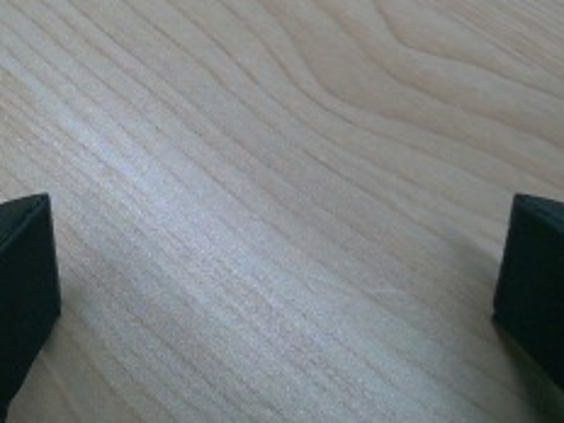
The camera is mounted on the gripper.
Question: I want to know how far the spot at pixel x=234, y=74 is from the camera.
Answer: 12.6 cm

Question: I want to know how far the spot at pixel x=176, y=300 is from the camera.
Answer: 10.1 cm

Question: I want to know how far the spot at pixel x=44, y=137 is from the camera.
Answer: 11.4 cm

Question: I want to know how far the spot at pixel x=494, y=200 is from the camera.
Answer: 11.6 cm

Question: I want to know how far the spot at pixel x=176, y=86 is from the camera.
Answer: 12.3 cm

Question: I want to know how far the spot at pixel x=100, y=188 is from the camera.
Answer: 11.0 cm

